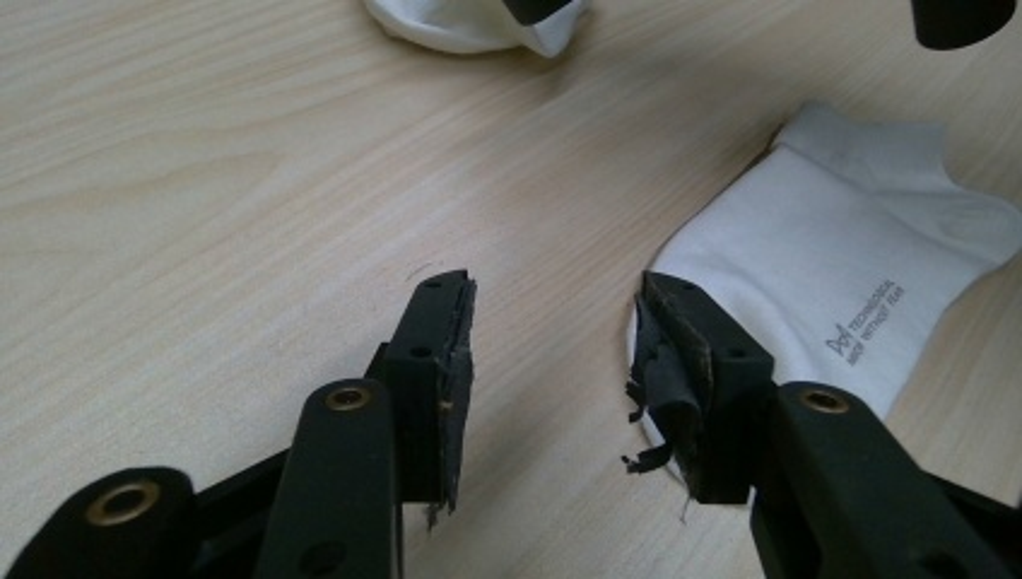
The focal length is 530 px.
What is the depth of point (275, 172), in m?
0.158
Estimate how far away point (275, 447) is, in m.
0.120
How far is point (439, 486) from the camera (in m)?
0.075
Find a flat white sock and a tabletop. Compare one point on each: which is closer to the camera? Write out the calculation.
Flat white sock: pixel (830, 276), depth: about 17.8 cm
Tabletop: pixel (220, 182), depth: about 15.3 cm
Compare the depths: 15.3 < 17.8
Closer to the camera: tabletop
